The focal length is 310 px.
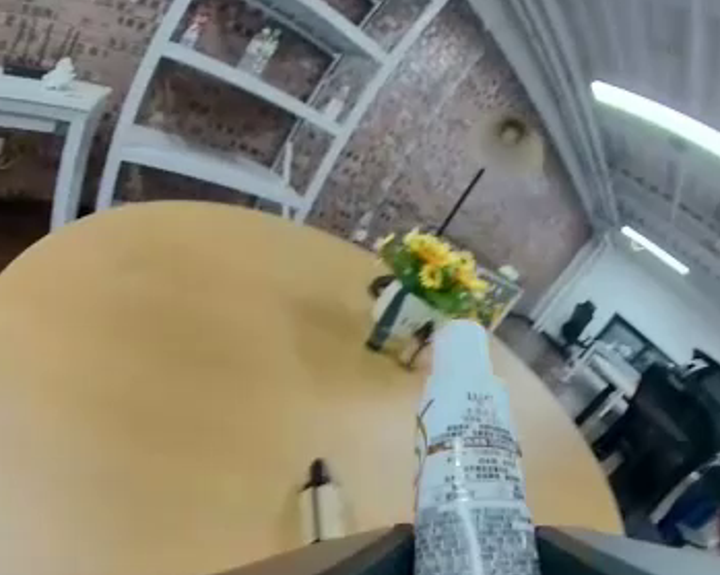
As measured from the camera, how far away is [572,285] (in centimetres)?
484.8

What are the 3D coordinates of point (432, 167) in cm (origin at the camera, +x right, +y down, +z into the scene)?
(60.1, -110.7, 281.8)

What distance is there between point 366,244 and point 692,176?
143.11 inches

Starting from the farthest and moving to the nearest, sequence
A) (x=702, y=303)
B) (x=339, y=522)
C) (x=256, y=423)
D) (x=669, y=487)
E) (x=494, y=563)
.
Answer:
1. (x=702, y=303)
2. (x=669, y=487)
3. (x=256, y=423)
4. (x=339, y=522)
5. (x=494, y=563)

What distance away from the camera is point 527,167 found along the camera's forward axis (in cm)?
52.9

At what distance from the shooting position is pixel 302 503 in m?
0.206

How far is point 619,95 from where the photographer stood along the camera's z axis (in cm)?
162.6

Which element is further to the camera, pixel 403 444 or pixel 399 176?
pixel 399 176

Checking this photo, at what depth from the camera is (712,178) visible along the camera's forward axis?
1.614 metres

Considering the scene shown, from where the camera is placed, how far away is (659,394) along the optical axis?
72.1 cm

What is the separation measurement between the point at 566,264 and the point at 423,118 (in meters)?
4.547

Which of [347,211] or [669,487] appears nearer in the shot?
[669,487]

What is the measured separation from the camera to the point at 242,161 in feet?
6.435

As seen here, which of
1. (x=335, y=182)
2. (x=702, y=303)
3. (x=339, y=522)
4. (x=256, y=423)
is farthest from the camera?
(x=702, y=303)

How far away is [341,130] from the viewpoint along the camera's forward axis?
166.1cm

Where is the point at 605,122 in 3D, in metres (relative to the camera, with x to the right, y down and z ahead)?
(2.342, -1.922, 2.538)

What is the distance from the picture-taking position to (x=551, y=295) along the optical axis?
5.128 meters

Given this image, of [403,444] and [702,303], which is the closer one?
[403,444]

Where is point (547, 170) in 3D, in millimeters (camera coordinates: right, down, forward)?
(2230, -1624, 3486)

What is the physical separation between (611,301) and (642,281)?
2.161ft

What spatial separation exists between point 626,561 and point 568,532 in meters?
0.025

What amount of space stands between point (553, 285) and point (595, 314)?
1009 millimetres

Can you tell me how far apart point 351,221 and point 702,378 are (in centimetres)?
260.7
